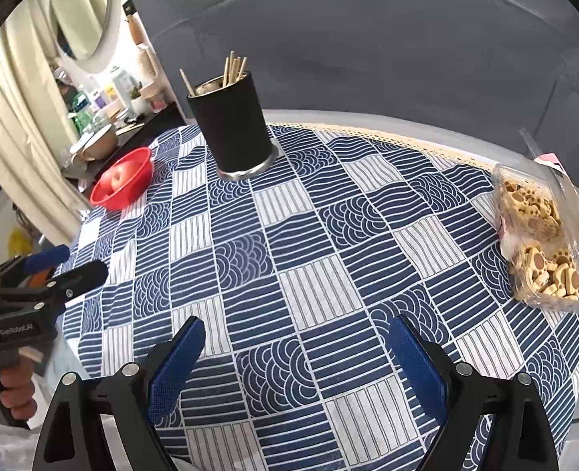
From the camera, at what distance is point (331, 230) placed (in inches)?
12.01

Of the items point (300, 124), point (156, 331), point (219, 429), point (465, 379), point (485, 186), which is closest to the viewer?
point (465, 379)

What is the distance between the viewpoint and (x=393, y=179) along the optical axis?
33.8 cm

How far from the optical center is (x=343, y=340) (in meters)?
0.222

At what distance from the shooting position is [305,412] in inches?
7.32

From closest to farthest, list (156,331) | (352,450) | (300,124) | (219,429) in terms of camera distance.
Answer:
(352,450) < (219,429) < (156,331) < (300,124)

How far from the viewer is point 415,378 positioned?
0.253 ft

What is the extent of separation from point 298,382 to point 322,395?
0.027 m

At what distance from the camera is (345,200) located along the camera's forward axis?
1.084ft

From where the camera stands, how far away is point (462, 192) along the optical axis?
0.302 meters

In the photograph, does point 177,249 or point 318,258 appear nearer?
point 318,258

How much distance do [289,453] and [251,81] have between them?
466mm

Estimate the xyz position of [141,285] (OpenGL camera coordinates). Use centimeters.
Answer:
(-21.9, -7.1, -31.3)

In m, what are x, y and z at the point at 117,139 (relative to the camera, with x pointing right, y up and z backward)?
(-0.491, 0.282, -0.543)

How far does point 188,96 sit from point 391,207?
0.337 metres

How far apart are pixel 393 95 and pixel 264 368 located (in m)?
0.492

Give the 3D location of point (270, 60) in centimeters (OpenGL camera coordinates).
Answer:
(-4.1, 37.8, -43.3)

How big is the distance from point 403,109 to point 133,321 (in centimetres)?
58.7

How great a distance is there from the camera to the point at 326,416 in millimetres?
180

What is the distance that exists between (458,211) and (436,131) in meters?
0.211

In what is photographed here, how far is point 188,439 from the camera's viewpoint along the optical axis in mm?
177

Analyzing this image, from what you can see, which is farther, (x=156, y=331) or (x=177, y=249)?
(x=177, y=249)

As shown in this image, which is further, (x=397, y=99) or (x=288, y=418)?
(x=397, y=99)
